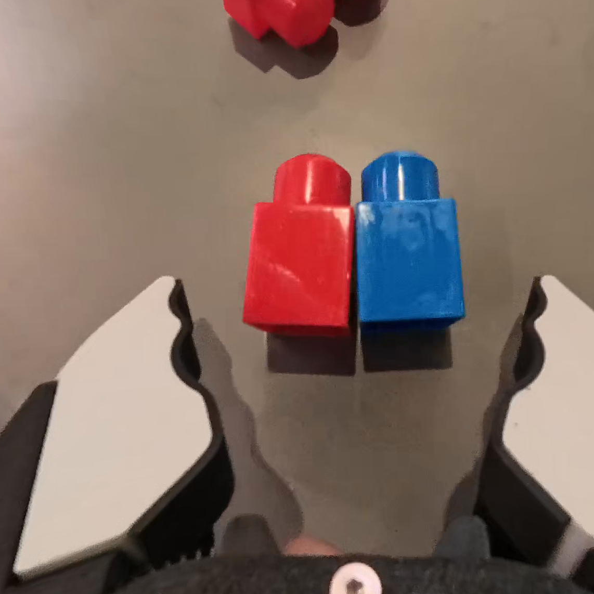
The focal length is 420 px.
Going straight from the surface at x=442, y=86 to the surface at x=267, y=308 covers 0.12 m.
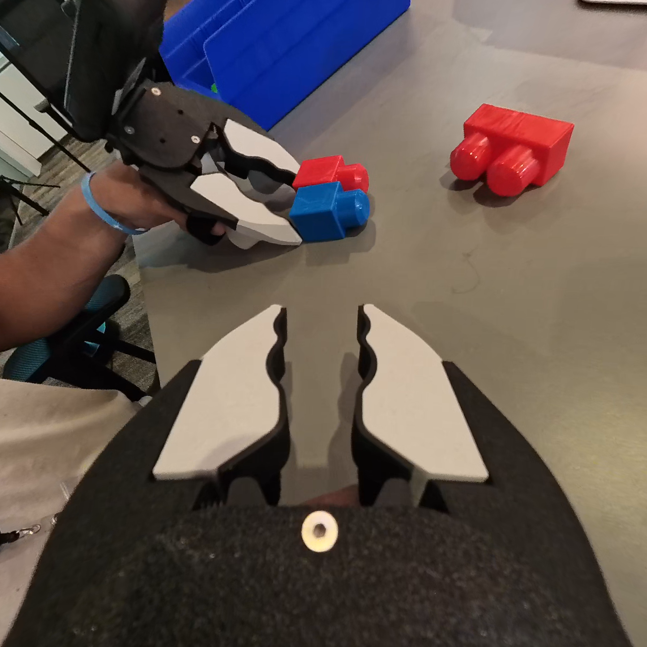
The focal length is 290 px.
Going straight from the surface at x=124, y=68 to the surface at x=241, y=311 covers 0.16 m.
